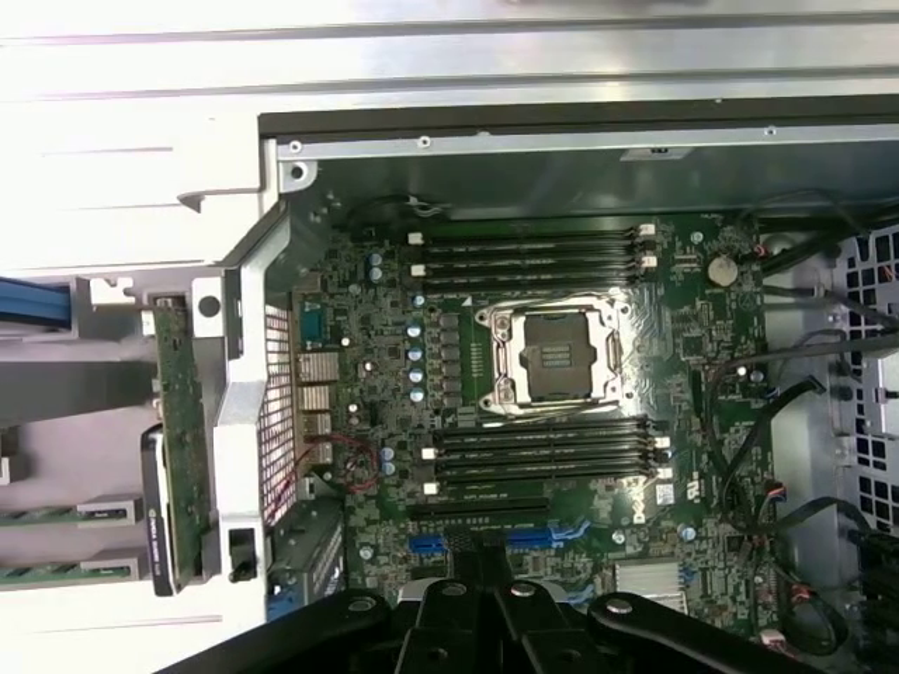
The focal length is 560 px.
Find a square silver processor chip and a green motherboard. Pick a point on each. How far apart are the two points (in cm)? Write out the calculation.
Square silver processor chip: at (556, 347), depth ≈ 36.0 cm
Green motherboard: at (510, 368), depth ≈ 35.6 cm
Offset across the image ≈ 3.4 cm
Depth offset = 36.0 - 35.6 = 0.4 cm
Distance = √(offset across the image² + depth offset²) = √(3.4² + 0.4²) = 3.4 cm
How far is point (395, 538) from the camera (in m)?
0.358
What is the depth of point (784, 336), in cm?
37.7
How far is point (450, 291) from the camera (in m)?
0.360
